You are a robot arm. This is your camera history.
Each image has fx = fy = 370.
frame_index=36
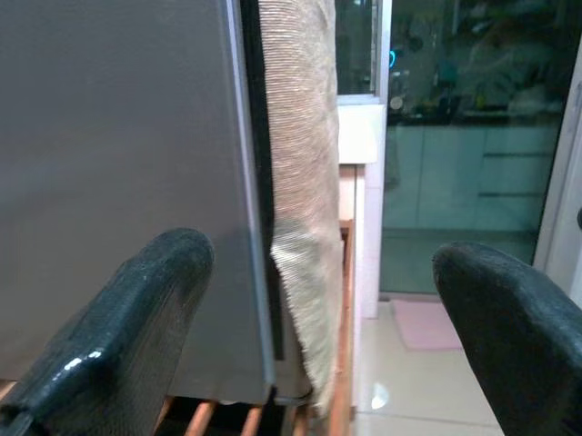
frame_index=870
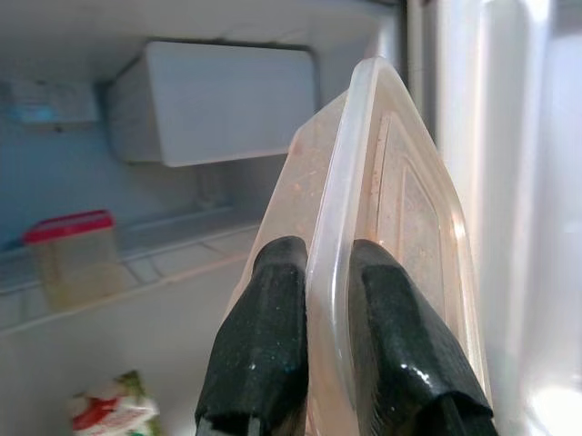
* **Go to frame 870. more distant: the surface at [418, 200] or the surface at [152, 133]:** the surface at [152, 133]
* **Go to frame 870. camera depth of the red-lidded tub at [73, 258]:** 30.7 centimeters
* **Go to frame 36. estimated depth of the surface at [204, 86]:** 23.6 centimeters
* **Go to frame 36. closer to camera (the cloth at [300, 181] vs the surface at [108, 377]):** the surface at [108, 377]
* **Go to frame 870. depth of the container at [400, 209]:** 16.5 centimeters
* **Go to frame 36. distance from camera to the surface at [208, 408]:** 34.6 centimeters
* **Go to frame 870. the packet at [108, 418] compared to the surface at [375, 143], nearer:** the surface at [375, 143]
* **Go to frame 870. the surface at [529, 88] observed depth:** 26.1 centimeters
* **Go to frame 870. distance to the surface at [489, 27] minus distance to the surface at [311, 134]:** 10.4 centimeters
